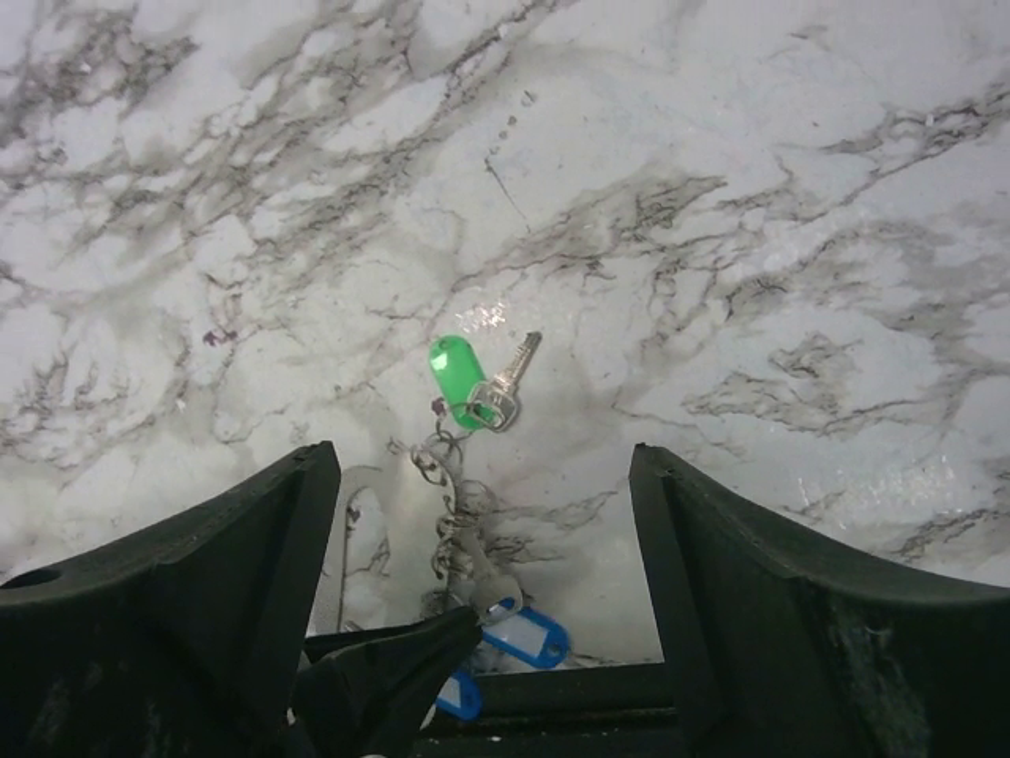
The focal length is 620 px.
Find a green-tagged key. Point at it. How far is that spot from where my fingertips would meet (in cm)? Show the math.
Where the fingertips would meet: pixel (485, 464), depth ≈ 14.9 cm
Green-tagged key: pixel (453, 363), depth ≈ 31.0 cm
Forward = object depth − fingertip depth = 31.0 − 14.9 = 16.1 cm
Right of the fingertips ≈ -2.2 cm
Down from the fingertips ≈ -2.9 cm
Total distance = √(forward² + right² + down²) = √(16.1² + (-2.2)² + (-2.9)²) = 16.5 cm
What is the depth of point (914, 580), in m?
0.070
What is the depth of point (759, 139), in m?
0.263
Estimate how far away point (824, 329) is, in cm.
25.8
